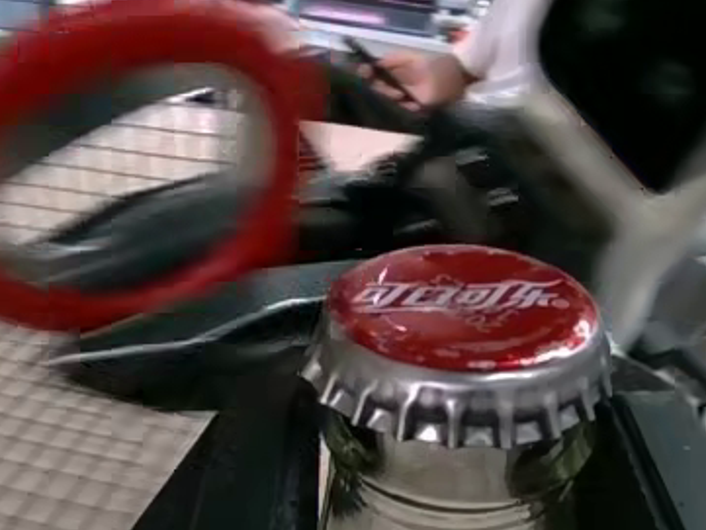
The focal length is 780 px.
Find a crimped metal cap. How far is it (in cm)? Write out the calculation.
Location: (446, 343)
Edges: (319, 333), (609, 359)
Apparent size = √((609 − 319)² + (359 − 333)²) = 291 px
Actual size ≈ 2.9 cm
Depth = focal length × actual size ÷ apparent size = 780 × 2.9 ÷ 291 = 7.8 cm
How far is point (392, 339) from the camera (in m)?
0.074
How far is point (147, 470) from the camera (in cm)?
29.3
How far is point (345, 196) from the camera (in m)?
0.161
